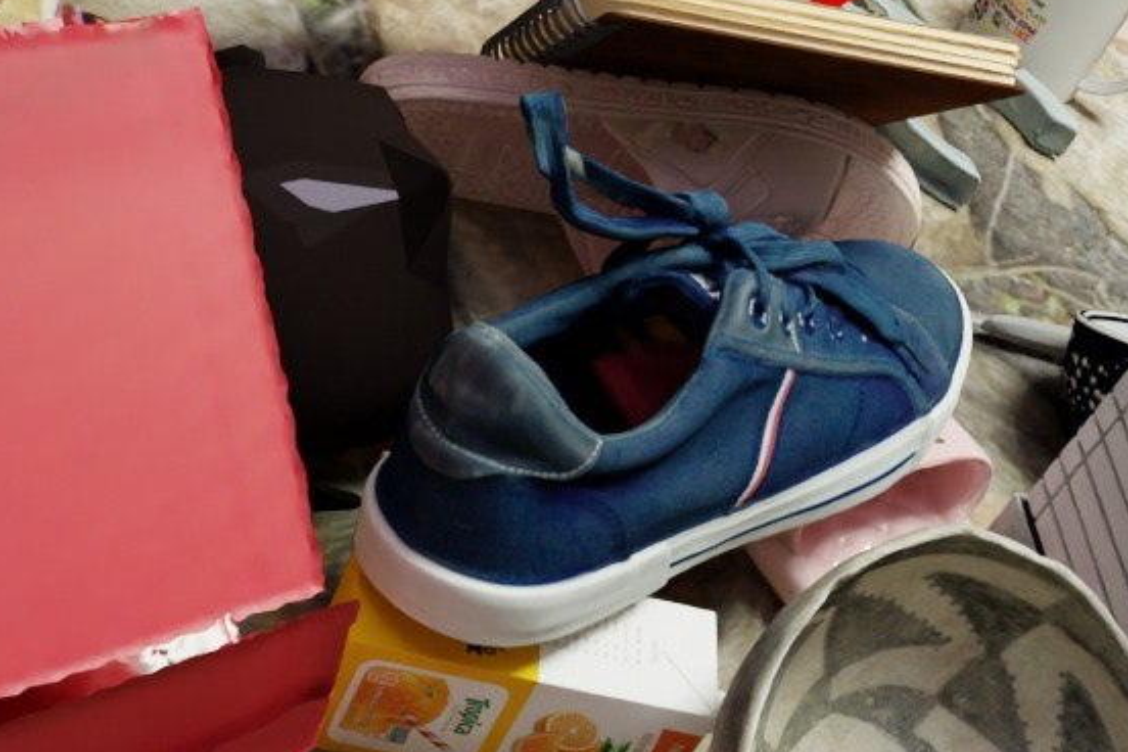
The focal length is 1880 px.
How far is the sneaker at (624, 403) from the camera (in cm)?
62.4
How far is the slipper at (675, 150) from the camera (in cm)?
74.3
